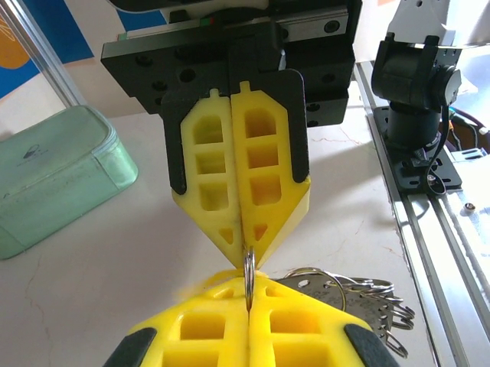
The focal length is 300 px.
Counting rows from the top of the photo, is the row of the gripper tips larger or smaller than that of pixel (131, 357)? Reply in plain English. The row number is smaller for the gripper tips.
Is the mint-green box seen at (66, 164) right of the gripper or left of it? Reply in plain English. Should be left.
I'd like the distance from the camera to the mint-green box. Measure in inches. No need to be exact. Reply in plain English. Roughly 17 in.
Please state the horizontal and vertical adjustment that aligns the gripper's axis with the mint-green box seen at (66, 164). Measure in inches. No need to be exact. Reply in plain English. It's 11 in left and 4 in down in the gripper's frame.
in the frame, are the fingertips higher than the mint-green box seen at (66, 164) No.
